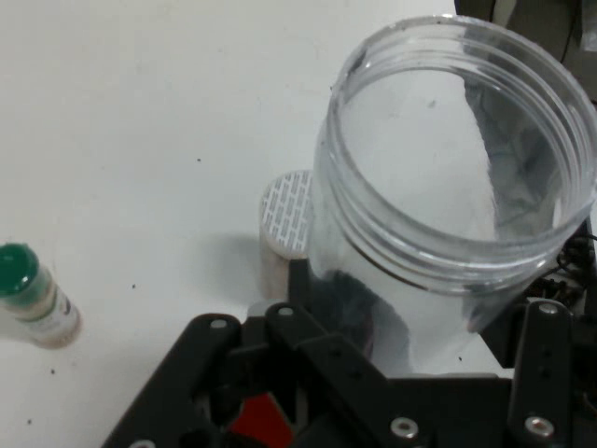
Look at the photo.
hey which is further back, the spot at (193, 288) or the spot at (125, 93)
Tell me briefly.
Probably the spot at (125, 93).

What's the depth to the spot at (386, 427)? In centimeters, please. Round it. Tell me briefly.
It's roughly 9cm from the lens.

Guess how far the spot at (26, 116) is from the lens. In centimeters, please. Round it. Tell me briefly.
55cm or so.

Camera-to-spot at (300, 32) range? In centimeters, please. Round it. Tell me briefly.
It's 63cm away.

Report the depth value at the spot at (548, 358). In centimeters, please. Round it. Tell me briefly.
It's about 12cm away.

